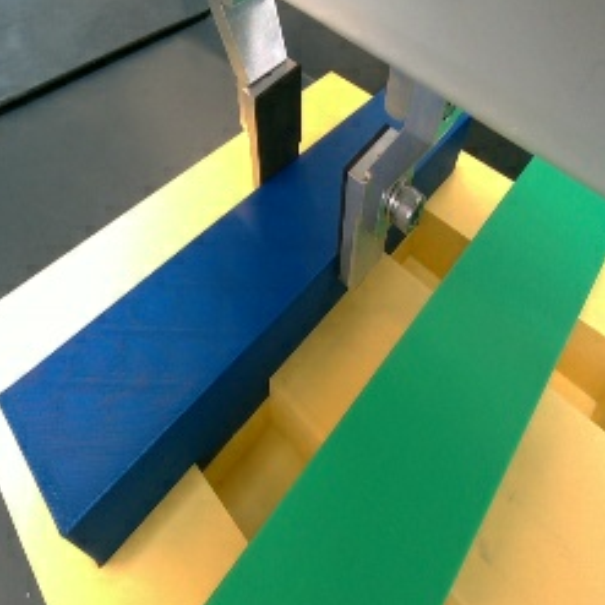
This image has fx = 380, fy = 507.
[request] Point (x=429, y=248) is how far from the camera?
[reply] 19 centimeters or so.
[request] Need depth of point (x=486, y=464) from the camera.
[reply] Maybe 10 centimeters.
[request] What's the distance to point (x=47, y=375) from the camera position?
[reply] Looks like 11 centimeters.
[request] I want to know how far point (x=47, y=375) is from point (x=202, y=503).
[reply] I'd say 5 centimeters.
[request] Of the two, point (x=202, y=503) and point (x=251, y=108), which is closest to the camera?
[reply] Should be point (x=202, y=503).
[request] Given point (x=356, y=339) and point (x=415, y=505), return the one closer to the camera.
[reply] Should be point (x=415, y=505).
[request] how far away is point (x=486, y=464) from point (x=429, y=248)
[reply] Around 11 centimeters.
